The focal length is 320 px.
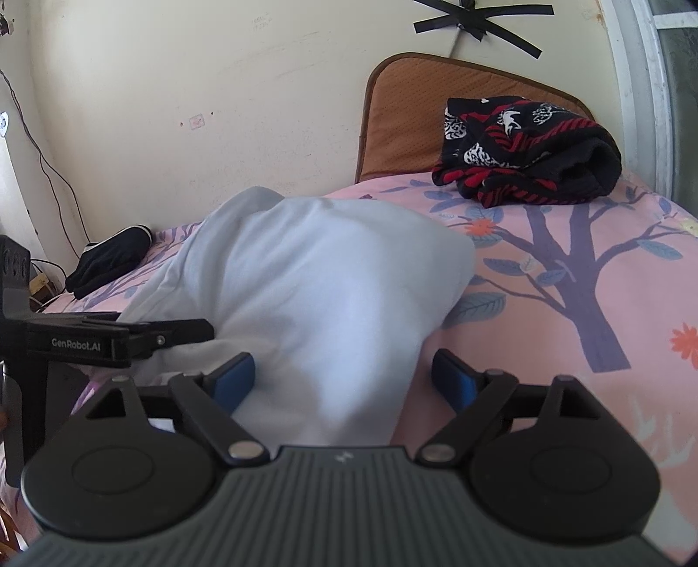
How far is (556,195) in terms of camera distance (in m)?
0.21

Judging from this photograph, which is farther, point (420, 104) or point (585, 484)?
point (420, 104)

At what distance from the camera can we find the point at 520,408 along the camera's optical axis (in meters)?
0.07

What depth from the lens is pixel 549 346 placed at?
0.12m

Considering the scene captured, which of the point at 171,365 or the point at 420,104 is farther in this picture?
the point at 420,104

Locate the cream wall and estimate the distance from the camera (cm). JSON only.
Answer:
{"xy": [217, 87], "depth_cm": 42.9}

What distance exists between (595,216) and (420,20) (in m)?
0.34

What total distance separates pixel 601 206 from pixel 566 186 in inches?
1.53

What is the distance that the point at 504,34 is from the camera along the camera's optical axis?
29.8 cm

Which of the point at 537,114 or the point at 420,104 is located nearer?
the point at 537,114

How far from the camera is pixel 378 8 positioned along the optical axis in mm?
323

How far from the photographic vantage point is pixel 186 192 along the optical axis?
21.39 inches

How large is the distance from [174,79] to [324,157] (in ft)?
1.07

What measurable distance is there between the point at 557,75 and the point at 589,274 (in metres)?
0.35

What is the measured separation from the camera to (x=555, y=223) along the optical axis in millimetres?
199

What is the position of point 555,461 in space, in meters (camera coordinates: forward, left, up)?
(0.047, -0.041, -0.035)

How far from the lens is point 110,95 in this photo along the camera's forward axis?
46.7cm

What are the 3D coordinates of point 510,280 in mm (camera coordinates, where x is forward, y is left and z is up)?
(170, -94, 2)
